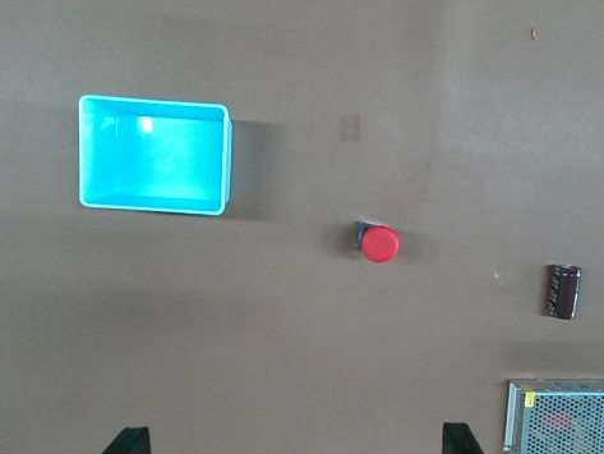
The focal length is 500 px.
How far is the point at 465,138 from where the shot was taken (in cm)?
56.2

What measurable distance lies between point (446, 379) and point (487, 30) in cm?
41.1

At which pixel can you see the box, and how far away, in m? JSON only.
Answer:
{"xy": [155, 154], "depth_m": 0.572}

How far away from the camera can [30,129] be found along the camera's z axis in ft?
1.878

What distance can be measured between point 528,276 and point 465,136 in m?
0.185

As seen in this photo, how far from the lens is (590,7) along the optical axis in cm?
54.3

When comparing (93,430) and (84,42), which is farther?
(93,430)

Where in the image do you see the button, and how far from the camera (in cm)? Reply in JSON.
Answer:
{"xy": [378, 242], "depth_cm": 50.2}

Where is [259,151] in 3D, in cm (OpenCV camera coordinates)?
(-4.7, -8.5, 56.9)

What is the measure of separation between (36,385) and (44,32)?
0.407 metres

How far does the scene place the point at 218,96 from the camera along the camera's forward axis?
0.564m

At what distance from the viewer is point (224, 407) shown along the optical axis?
60.4 cm

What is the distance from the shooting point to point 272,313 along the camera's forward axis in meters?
0.589

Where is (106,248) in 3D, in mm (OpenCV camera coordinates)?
(-226, 26, 585)

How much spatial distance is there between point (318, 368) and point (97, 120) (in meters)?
0.370

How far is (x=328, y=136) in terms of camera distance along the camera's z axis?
0.566 m

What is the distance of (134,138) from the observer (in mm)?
570

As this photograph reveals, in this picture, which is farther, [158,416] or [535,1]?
[158,416]
